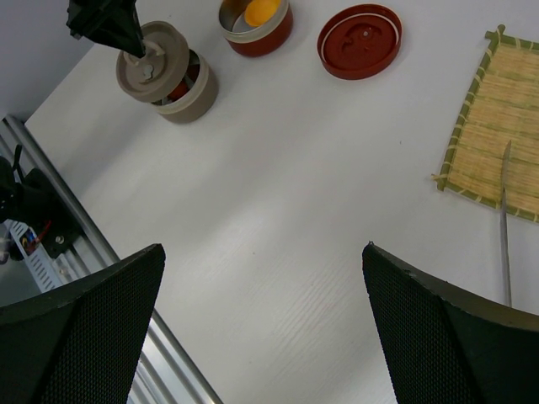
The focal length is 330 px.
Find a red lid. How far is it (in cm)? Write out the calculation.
Location: (360, 39)
Opposite edges: (320, 57), (401, 25)
Apparent span = √((401 - 320)² + (57 - 25)²) = 87 px
Real span ≈ 11.6 cm
Distance from the camera = focal length · real span / apparent span = 330 · 11.6 / 87 = 44.0 cm
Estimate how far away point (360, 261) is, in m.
0.393
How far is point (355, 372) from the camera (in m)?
0.360
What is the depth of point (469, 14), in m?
0.436
